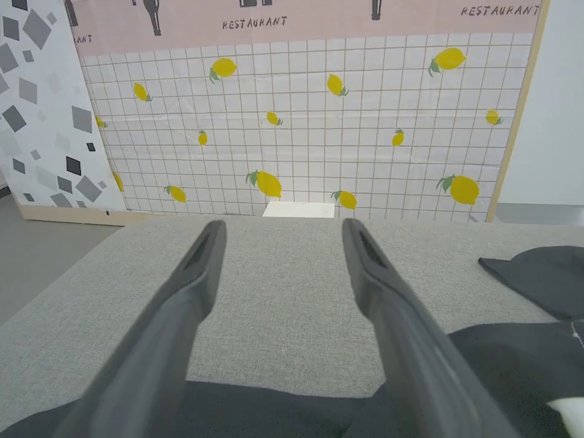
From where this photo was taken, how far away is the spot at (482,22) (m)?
Its depth is about 0.711 metres.
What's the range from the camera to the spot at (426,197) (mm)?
I'd say 948 millimetres.
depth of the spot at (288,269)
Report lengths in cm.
Looks like 35.0 centimetres.
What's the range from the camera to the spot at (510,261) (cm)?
That's 33.9 centimetres.
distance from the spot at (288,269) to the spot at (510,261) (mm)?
approx 245 millimetres
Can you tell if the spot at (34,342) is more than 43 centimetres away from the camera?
No
